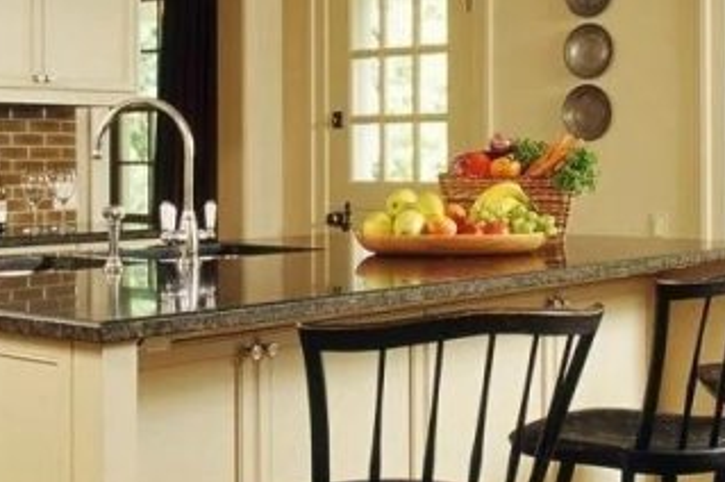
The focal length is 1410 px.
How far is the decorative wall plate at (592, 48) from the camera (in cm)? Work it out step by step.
Edge pixels: (589, 22), (589, 80)
True size ≈ 23.6 cm
Apparent size = 80 - 22 = 58 px
Depth = focal length · true size / apparent size = 1410 · 23.6 / 58 = 573.7 cm
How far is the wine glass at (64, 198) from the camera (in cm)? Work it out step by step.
Edge pixels: (64, 170), (68, 231)
True size ≈ 24.5 cm
Apparent size = √((68 - 64)² + (231 - 170)²) = 61 px
Depth = focal length · true size / apparent size = 1410 · 24.5 / 61 = 566.3 cm
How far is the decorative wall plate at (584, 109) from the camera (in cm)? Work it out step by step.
Edge pixels: (587, 83), (587, 142)
True size ≈ 23.9 cm
Apparent size = 142 - 83 = 59 px
Depth = focal length · true size / apparent size = 1410 · 23.9 / 59 = 571.2 cm
